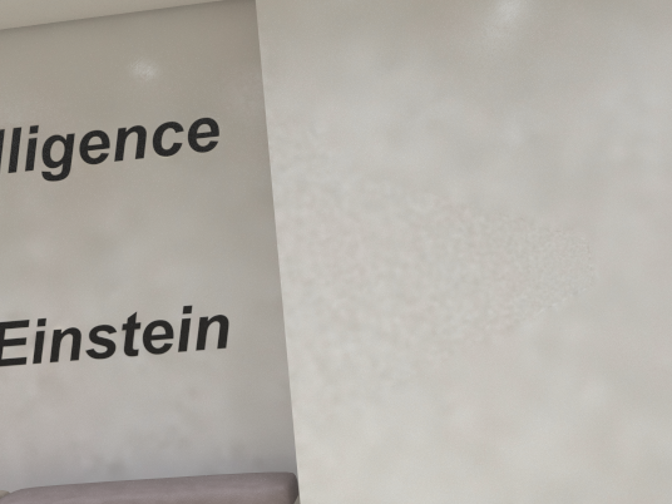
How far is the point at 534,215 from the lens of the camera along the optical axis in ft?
20.0

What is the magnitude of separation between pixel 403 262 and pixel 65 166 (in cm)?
242

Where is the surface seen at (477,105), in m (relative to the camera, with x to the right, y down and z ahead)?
(0.75, -0.79, 6.13)

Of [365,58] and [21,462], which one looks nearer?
[365,58]

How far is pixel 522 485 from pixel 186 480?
1986mm

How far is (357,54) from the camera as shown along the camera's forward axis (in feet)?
20.3

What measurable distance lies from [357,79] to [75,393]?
275 cm

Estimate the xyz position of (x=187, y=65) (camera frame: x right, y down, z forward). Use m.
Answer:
(-0.95, -1.19, 7.10)

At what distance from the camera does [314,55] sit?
6.19 meters

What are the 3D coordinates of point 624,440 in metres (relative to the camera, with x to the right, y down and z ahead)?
(1.52, 1.00, 6.03)

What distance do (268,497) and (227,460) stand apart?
68cm

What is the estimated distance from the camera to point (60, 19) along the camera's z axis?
7.05m

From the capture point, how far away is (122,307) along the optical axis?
709cm

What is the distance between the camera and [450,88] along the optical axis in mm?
6136

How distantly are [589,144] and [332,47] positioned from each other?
1.48 metres

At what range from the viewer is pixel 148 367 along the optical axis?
23.2ft

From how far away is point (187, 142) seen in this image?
7086 millimetres

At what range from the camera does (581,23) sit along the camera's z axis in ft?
20.0

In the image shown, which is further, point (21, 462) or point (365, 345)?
point (21, 462)

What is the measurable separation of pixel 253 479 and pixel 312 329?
1067 mm

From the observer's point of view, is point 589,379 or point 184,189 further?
point 184,189
